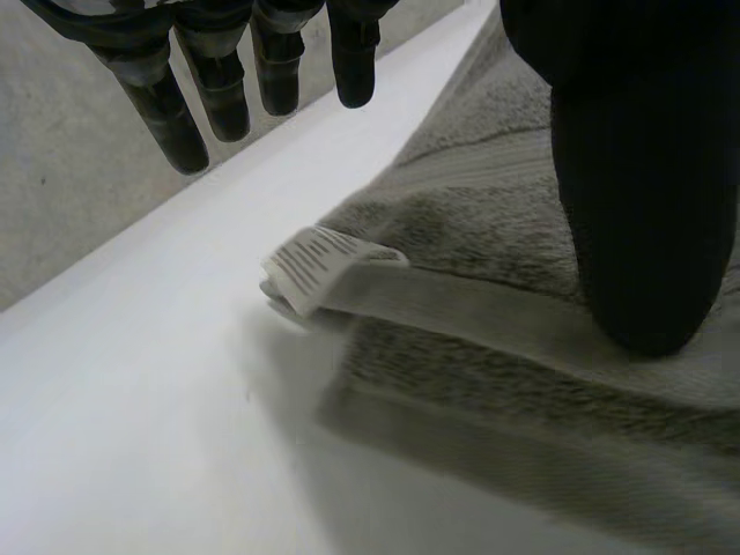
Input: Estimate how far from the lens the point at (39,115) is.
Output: about 20.9 inches
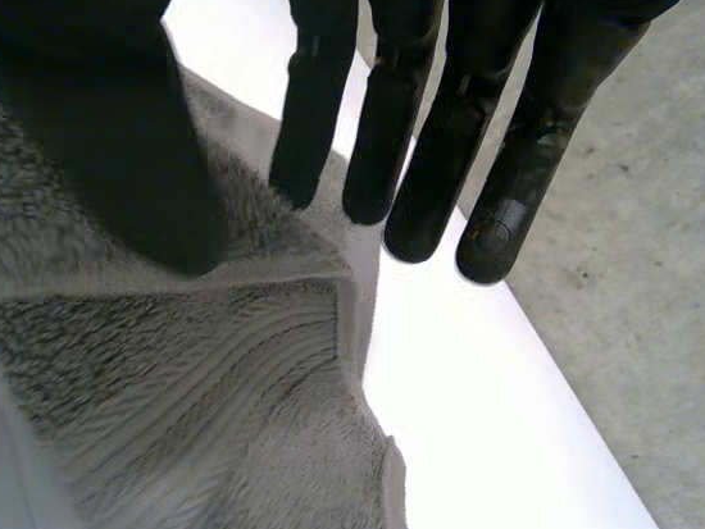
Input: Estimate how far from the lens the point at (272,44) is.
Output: about 19.0 inches
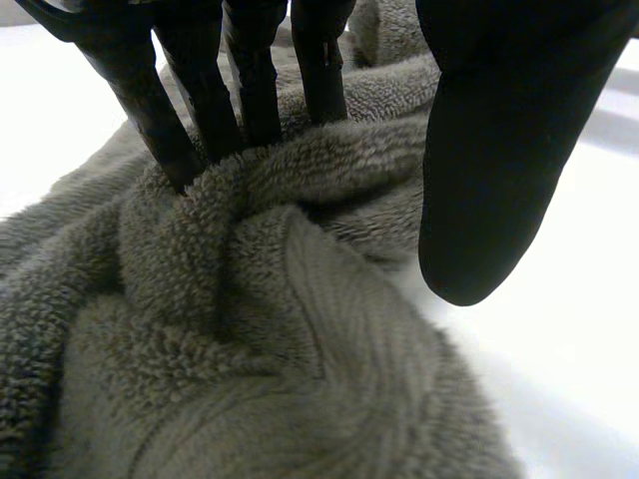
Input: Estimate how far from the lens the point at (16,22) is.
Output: about 22.3 inches
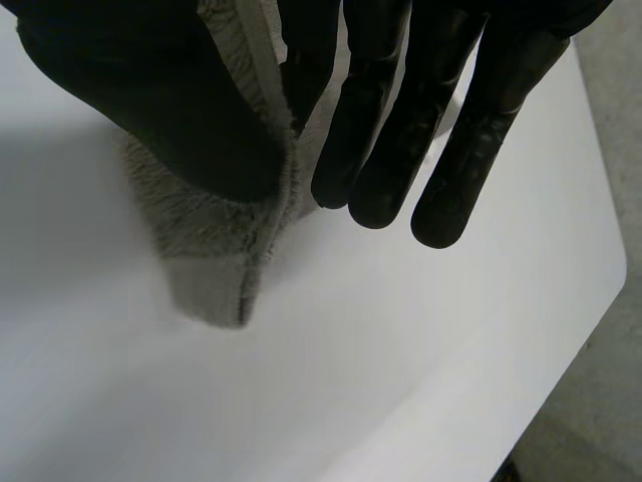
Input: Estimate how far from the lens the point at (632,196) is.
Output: about 23.7 inches
